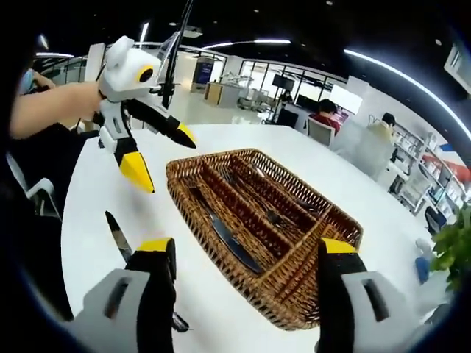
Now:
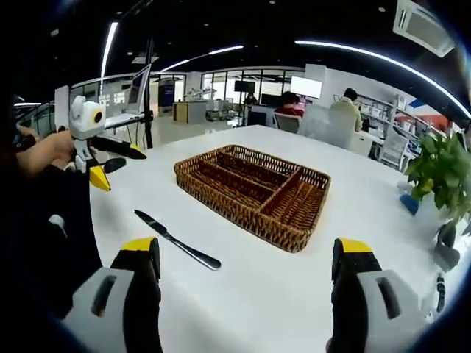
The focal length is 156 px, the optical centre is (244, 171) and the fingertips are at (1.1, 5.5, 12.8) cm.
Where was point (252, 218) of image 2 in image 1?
[249, 285]
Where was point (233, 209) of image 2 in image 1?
[226, 259]
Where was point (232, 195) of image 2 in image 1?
[232, 227]
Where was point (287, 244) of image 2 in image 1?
[282, 325]
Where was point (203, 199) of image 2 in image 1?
[191, 224]
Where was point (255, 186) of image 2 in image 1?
[268, 229]
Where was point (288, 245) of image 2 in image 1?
[283, 326]
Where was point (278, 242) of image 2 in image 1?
[273, 318]
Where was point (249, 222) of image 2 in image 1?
[242, 285]
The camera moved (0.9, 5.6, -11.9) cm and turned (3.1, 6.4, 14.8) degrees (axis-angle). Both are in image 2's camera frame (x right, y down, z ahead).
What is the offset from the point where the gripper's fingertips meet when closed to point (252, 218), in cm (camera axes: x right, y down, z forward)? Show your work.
Match in image 1: (249, 285)
Lens distortion: too large to triangulate
Depth ~ 25.4 cm
Right of the camera ~ 1.5 cm
Down from the camera ~ 7.8 cm
From the fingertips = (right, down, depth) - fingertips = (1.5, 7.8, 25.4) - (1.1, 5.5, 12.8) = (0.4, 2.3, 12.6) cm
If I closed now, would that point be between the fingertips? no
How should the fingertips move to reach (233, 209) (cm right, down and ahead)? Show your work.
Match in image 1: (226, 259)
Lens distortion: too large to triangulate
Depth ~ 28.0 cm
Right of the camera ~ -1.9 cm
Down from the camera ~ 7.0 cm
From the fingertips = (right, down, depth) - fingertips = (-1.9, 7.0, 28.0) - (1.1, 5.5, 12.8) = (-3.0, 1.5, 15.2) cm
If I closed now, would that point be between the fingertips? no
